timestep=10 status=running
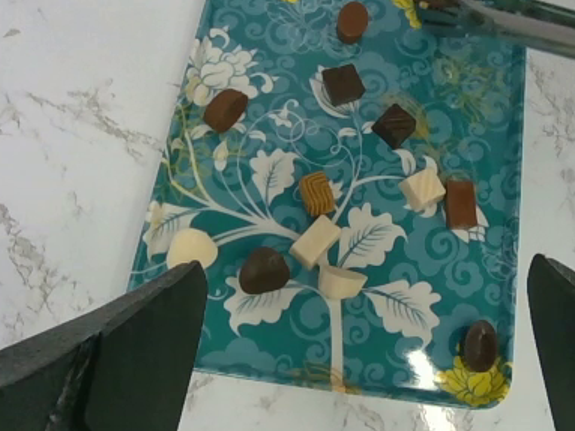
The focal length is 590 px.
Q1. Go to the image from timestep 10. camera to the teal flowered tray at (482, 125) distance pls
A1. The estimated depth of the teal flowered tray at (482, 125) from the camera is 463mm.

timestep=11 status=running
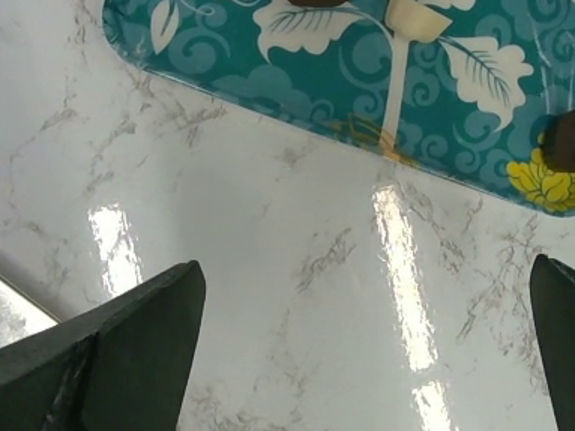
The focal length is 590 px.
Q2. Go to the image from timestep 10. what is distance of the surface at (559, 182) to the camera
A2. The surface at (559, 182) sits 455mm from the camera.

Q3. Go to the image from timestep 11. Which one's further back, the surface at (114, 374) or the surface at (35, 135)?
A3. Of the surface at (114, 374) and the surface at (35, 135), the camera is farther from the surface at (35, 135).

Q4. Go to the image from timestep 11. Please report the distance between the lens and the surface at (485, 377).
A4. The surface at (485, 377) is at a depth of 314mm.

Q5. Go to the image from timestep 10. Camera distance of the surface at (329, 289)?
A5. The surface at (329, 289) appears at a camera distance of 400mm.

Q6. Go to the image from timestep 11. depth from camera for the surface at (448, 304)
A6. The camera is separated from the surface at (448, 304) by 310mm.

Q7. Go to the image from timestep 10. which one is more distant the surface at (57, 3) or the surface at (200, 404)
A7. Of the surface at (57, 3) and the surface at (200, 404), the one sitting further away is the surface at (57, 3).

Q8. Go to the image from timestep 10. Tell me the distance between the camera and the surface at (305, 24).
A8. The photo places the surface at (305, 24) at a depth of 482mm.

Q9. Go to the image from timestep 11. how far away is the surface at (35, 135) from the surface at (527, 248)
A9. The actual distance between the surface at (527, 248) and the surface at (35, 135) is close to 255mm.

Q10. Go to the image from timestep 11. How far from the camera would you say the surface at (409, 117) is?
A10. The surface at (409, 117) has a depth from the camera of 300mm.

